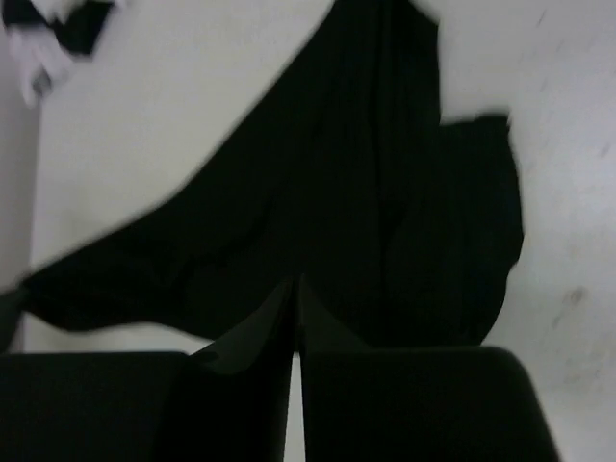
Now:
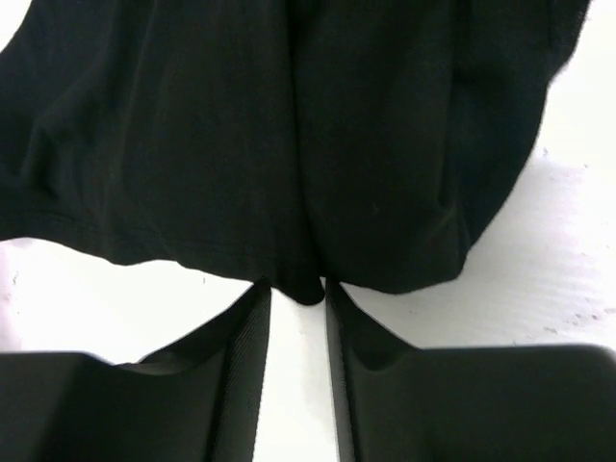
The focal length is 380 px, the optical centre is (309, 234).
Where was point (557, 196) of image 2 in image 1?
[517, 324]
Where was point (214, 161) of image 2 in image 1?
[322, 289]
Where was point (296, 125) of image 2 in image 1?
[378, 276]
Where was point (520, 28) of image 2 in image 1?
[493, 246]
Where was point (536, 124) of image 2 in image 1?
[504, 289]
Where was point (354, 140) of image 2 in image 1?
[411, 287]
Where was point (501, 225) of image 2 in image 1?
[491, 337]
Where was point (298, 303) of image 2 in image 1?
hidden
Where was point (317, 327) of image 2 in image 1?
hidden
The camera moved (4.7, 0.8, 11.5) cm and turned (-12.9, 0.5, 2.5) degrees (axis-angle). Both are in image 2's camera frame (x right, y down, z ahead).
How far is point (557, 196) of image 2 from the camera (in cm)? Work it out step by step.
Match in image 1: (517, 324)
Lens distortion: small
Without the rotation = (517, 324) rotated by (12.9, -0.5, -2.5) degrees = (510, 228)
Shift in x = 510 - 557 = -47 px
Pixels from centre = 510 - 309 = 201 px
Depth = (focal length * move right - pixels from centre * move ahead) / shift = (380 * 4.7 - 201 * 11.5) / (-47) = (1786 - 2311.5) / (-47) = -525.5 / (-47) = 11.2 cm
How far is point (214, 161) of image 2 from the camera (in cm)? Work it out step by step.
Match in image 1: (322, 289)
Lens distortion: small
Without the rotation = (322, 289) rotated by (12.9, -0.5, -2.5) degrees = (319, 202)
Shift in x = 319 - 214 = 105 px
Pixels from centre = 319 - 309 = 10 px
Depth = (focal length * move right - pixels from centre * move ahead) / shift = (380 * 4.7 - 10 * 11.5) / 105 = (1786 - 115) / 105 = 1671 / 105 = 15.9 cm
